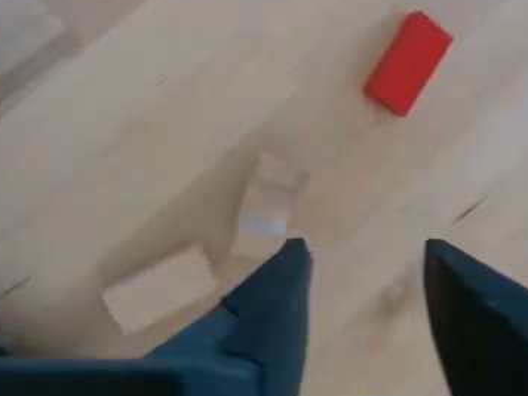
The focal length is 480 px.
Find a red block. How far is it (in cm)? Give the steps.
Pixel: (414, 55)
Edges: (383, 105), (434, 21)
Apparent size = sqrt((434 - 383)^2 + (105 - 21)^2) = 98 px
Actual size: about 6.4 cm
Distance = focal length * actual size / apparent size = 480 * 6.4 / 98 = 31.3 cm
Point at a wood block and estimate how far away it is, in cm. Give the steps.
Pixel: (172, 284)
Edges: (113, 314), (208, 265)
Apparent size = sqrt((208 - 113)^2 + (314 - 265)^2) = 107 px
Actual size: about 6.1 cm
Distance = focal length * actual size / apparent size = 480 * 6.1 / 107 = 27.4 cm
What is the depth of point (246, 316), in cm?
7.0
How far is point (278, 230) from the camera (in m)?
0.309
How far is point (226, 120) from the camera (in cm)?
28.8
